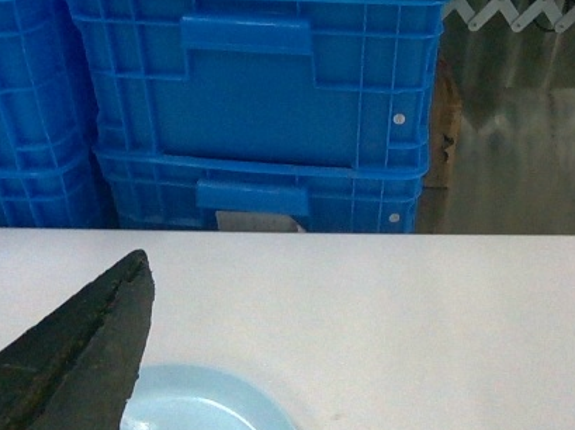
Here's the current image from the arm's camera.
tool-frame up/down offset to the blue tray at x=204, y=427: down by 25.1 cm
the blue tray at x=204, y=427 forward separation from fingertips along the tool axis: 13.4 cm
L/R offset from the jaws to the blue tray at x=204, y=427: left by 9.2 cm
